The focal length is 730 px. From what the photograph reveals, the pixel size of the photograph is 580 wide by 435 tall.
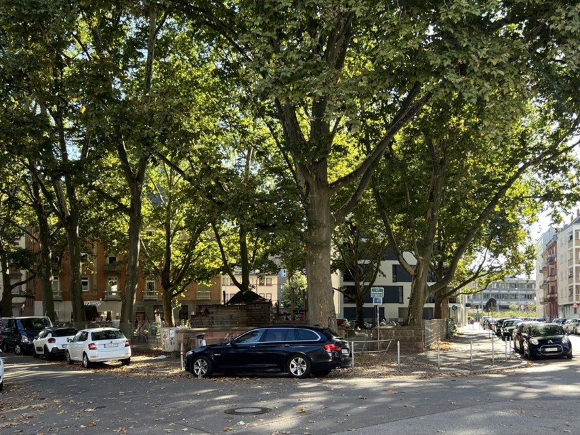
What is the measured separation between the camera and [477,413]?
37.5 feet

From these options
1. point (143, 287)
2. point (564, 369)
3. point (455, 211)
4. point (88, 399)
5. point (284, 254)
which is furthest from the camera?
point (143, 287)

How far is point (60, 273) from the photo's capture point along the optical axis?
135 feet

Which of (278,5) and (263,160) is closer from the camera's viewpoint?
(278,5)

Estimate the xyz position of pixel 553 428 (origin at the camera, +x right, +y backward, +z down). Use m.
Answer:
(3.62, -10.06, 2.89)

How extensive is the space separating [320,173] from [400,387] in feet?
28.2

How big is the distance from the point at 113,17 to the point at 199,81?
161 inches

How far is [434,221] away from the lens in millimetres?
30246

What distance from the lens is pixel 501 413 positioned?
1141 cm

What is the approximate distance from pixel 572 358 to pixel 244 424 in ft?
66.5

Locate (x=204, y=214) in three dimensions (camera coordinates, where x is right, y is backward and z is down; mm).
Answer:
(-2868, -24420, -102)

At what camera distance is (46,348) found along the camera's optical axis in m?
30.2

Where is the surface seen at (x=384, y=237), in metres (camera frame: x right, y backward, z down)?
(5.79, -44.85, 1.22)

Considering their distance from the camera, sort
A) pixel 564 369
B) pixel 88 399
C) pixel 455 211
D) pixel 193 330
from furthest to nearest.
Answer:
pixel 455 211 > pixel 193 330 > pixel 564 369 > pixel 88 399

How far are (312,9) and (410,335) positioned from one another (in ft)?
53.7

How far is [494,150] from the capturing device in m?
31.3

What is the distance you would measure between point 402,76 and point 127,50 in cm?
1302

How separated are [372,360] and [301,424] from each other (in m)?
14.3

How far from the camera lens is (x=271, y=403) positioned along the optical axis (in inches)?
522

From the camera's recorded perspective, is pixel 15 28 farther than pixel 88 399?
Yes

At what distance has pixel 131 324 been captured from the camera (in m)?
31.9

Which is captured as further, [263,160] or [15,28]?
[263,160]

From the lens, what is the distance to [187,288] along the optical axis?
3066 inches
